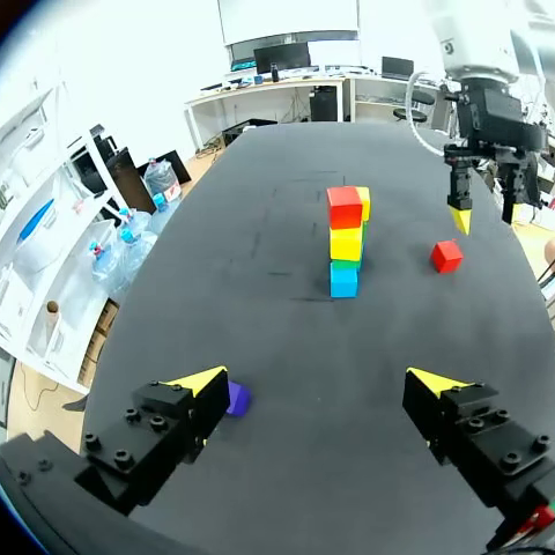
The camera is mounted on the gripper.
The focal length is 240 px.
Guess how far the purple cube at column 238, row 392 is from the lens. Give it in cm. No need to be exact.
20 centimetres.
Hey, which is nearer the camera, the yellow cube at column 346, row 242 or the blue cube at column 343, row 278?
The yellow cube.
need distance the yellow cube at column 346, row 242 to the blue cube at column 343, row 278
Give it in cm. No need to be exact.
5 centimetres.
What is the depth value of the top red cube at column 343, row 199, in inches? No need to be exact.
8 inches.
